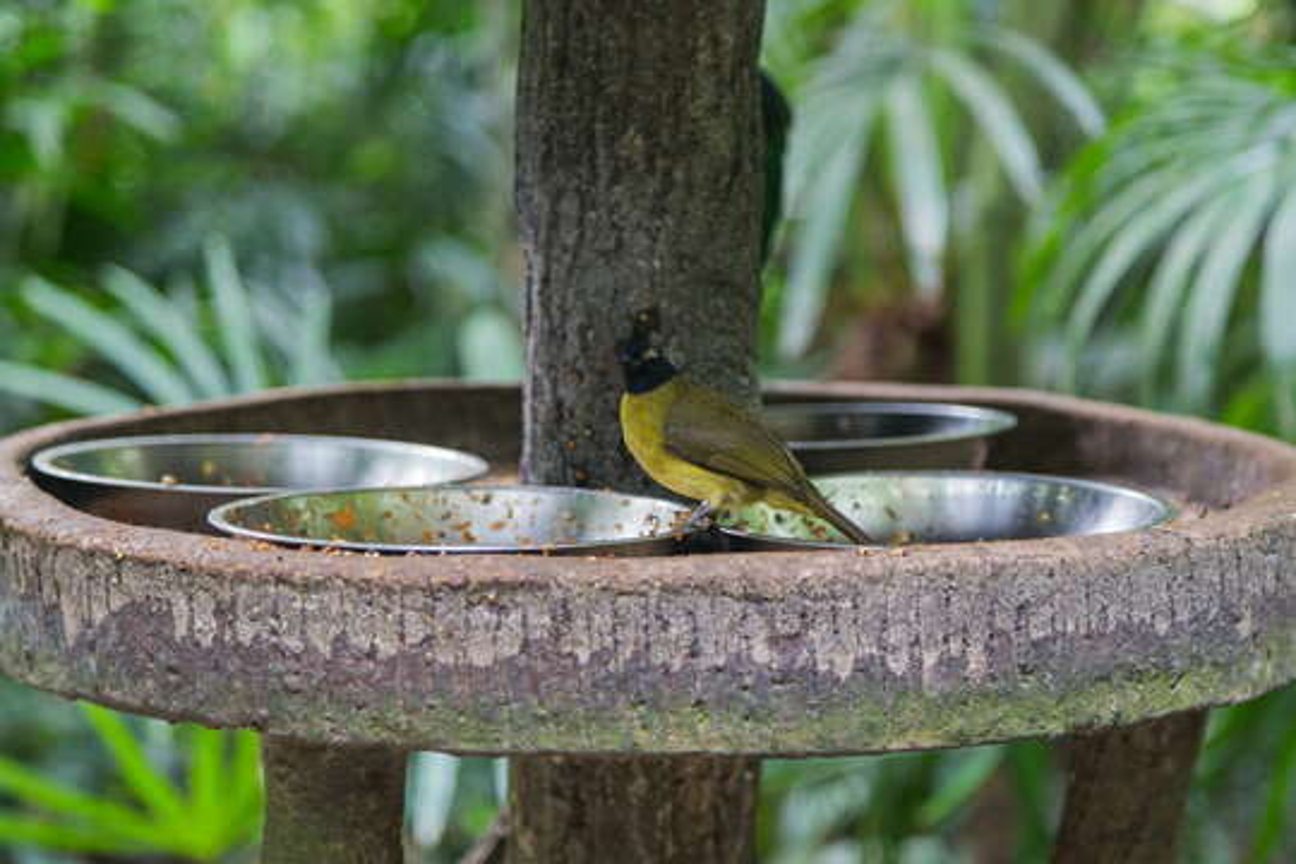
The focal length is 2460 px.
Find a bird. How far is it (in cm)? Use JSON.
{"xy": [709, 440], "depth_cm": 137.2}
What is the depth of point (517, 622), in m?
1.115
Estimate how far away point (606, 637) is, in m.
1.114
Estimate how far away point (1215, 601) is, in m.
1.184
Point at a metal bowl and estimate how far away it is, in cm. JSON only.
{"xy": [462, 519], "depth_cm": 136.3}
